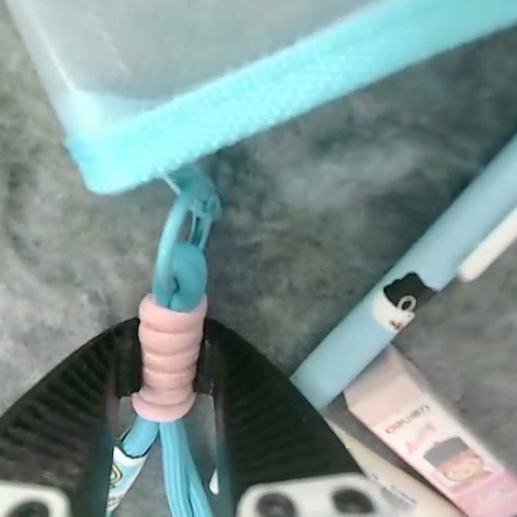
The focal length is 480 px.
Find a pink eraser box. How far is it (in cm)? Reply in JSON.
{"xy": [432, 432], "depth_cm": 11.4}
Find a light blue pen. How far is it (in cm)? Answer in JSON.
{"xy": [450, 252], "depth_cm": 10.1}
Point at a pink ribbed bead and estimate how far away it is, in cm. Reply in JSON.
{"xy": [169, 361], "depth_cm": 11.0}
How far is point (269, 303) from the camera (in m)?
0.116
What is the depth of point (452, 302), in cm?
11.6
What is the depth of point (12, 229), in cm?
10.9
